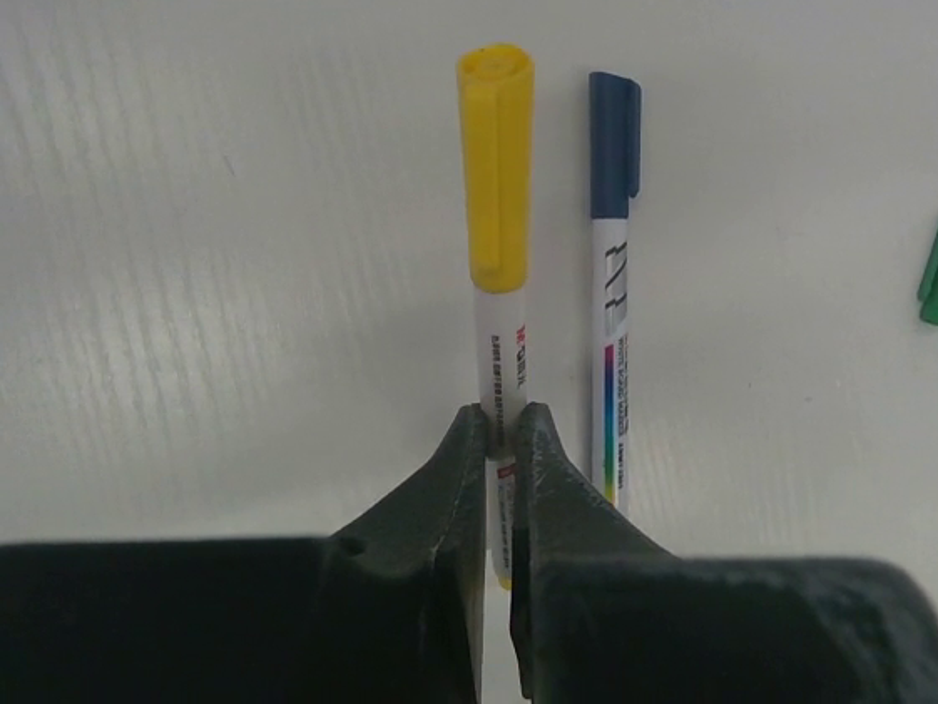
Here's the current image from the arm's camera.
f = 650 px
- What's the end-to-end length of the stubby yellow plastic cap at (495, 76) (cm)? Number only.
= 4.1
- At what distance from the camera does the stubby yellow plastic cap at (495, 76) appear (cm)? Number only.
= 9.6
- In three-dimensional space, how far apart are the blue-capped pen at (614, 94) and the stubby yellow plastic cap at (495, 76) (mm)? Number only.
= 91
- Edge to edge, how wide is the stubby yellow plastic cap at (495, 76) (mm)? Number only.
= 10
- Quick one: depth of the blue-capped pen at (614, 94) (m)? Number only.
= 0.180
